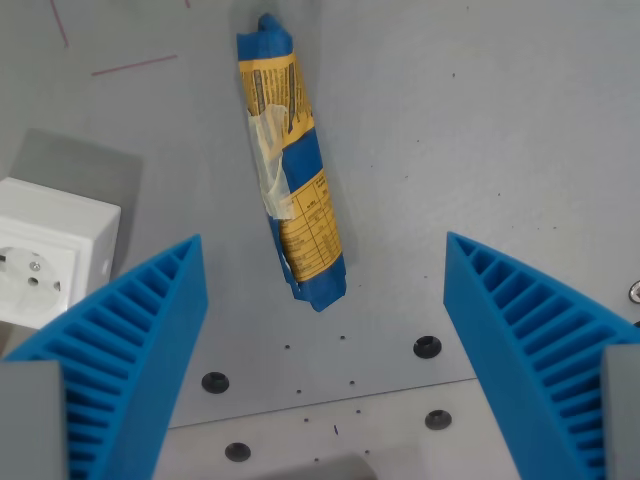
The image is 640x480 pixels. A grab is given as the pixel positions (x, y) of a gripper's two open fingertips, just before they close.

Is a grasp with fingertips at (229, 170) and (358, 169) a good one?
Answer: Yes

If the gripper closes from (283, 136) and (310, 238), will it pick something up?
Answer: No

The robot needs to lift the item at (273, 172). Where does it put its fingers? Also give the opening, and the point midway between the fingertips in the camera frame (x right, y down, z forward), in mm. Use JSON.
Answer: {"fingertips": [[243, 183], [343, 162]], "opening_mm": 56, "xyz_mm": [-16, -40, 327]}

